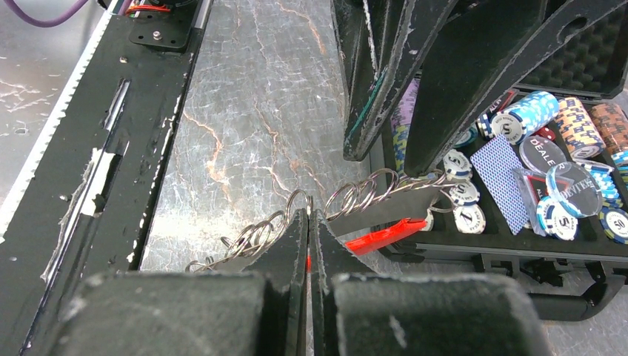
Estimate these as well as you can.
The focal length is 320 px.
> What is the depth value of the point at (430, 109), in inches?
5.9 in
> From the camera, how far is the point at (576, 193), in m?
0.316 m
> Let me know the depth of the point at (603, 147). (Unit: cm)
35.0 cm
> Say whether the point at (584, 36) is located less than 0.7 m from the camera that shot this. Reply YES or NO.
YES
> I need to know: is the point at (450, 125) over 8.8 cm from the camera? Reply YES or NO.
YES
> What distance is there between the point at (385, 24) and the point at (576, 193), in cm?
31.3 cm
